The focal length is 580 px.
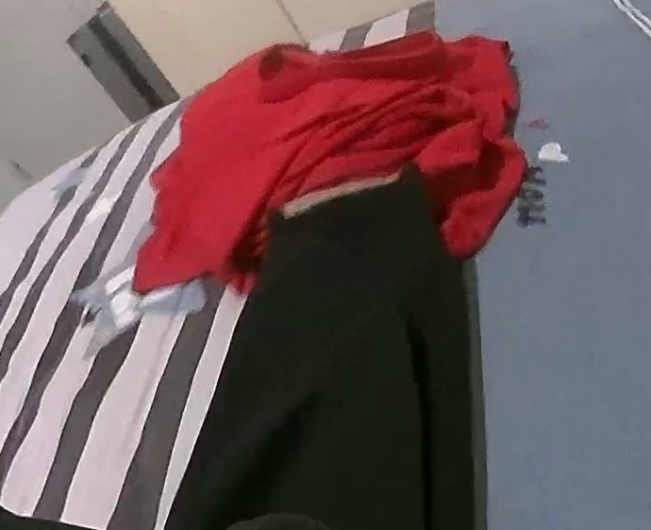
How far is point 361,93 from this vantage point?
0.425 metres

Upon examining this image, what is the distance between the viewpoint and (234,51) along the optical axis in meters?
1.471

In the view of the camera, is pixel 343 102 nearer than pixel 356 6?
Yes

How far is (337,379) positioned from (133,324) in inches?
10.65

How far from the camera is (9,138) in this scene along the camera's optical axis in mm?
2324

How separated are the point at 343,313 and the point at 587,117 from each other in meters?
0.277

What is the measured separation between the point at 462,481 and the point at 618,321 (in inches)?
4.94

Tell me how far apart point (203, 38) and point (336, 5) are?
14.06 inches

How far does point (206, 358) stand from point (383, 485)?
206 millimetres

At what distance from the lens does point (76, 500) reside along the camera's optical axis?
36.8 cm

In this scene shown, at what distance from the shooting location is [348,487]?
0.256 m

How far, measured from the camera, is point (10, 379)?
0.552 m

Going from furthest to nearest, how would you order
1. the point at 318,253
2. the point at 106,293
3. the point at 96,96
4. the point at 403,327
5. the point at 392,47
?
the point at 96,96 > the point at 106,293 > the point at 392,47 > the point at 318,253 > the point at 403,327

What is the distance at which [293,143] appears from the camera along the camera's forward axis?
41.9 cm

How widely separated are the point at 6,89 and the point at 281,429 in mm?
2430

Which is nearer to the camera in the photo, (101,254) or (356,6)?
(101,254)

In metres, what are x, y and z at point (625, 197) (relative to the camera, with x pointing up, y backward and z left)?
(0.054, -0.354, -0.200)

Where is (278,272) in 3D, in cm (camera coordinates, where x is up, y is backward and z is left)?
(-0.5, -37.7, 3.0)

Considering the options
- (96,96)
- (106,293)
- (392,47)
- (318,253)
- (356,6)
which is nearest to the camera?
(318,253)

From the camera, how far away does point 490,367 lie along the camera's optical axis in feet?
0.998

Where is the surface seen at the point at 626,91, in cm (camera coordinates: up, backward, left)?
(16.3, -44.2, -25.9)

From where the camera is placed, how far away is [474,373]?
0.306 metres

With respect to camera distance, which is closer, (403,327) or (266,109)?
(403,327)
